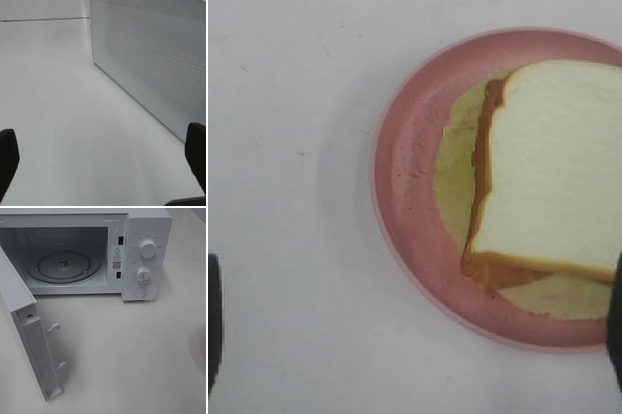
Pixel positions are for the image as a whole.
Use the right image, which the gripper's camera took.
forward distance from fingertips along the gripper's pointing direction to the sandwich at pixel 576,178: 8 inches
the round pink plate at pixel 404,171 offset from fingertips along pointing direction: 10 inches
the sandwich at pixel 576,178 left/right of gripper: Right
